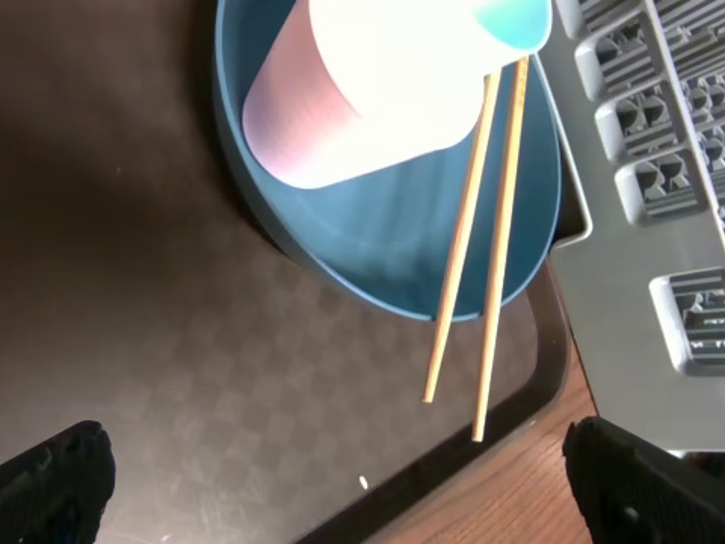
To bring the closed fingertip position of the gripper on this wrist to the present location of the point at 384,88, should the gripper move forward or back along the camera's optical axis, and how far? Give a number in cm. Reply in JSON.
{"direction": "forward", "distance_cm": 6.1}

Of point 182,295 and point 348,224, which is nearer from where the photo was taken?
point 182,295

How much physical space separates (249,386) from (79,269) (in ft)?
0.266

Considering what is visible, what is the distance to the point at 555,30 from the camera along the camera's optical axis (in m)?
0.304

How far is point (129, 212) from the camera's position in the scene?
18.9 centimetres

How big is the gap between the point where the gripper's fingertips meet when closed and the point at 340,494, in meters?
0.144

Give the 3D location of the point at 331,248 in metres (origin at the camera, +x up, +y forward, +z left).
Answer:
(0.011, 0.238, 0.015)

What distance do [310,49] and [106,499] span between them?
0.432ft

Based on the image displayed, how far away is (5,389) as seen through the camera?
15.6 centimetres

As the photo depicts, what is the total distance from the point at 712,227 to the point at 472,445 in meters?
0.176

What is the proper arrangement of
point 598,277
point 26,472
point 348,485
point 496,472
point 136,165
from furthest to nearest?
point 598,277, point 496,472, point 348,485, point 136,165, point 26,472

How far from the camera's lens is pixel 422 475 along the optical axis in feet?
0.810

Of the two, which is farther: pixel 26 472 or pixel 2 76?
pixel 2 76

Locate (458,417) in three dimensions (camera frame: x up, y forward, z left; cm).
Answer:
(-8.0, 27.2, -5.2)

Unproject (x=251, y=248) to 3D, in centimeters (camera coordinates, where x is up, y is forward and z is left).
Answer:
(1.0, 21.7, 5.0)

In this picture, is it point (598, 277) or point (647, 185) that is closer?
point (647, 185)

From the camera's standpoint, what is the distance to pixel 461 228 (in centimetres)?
21.3

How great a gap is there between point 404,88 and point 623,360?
258 mm

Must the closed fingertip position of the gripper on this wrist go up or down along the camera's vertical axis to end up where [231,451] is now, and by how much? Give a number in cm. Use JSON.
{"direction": "down", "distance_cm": 3.9}

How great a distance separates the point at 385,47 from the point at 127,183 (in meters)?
0.112

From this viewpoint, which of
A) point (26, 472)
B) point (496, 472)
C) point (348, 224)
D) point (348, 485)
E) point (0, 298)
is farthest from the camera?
point (496, 472)

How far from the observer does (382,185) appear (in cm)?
26.5

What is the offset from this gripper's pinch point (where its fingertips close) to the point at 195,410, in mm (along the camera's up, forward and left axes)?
(-21, 96, 60)

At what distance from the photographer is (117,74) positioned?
19.5cm

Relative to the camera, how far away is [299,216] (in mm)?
231

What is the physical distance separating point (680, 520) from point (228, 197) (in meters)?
0.191

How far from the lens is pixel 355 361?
0.239 m
